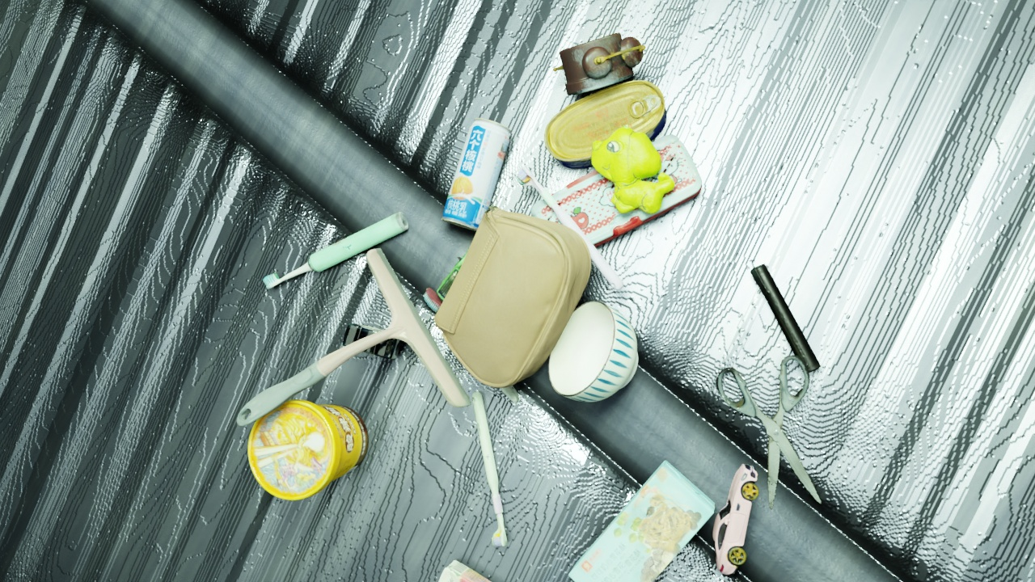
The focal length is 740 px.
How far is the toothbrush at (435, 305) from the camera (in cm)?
94.1
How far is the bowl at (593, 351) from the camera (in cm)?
85.8
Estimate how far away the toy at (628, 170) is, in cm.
84.8
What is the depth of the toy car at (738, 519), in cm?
82.0
